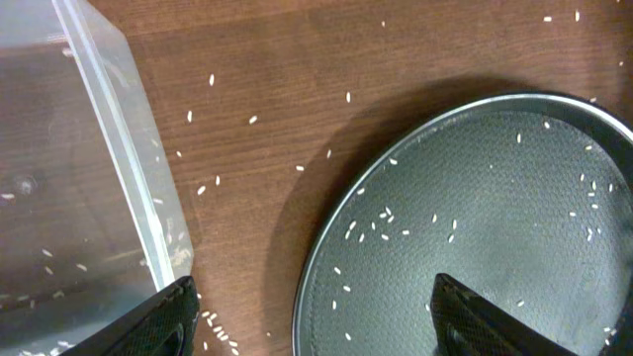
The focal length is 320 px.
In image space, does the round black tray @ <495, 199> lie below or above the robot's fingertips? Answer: In the image, the round black tray @ <495, 199> is above the robot's fingertips.
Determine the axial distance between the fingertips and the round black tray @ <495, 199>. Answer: 167 mm.
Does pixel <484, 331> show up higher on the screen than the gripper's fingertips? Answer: No.
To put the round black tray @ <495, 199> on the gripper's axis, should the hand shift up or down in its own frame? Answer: You'd move down.
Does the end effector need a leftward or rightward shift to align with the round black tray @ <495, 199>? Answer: Confirmed: right.
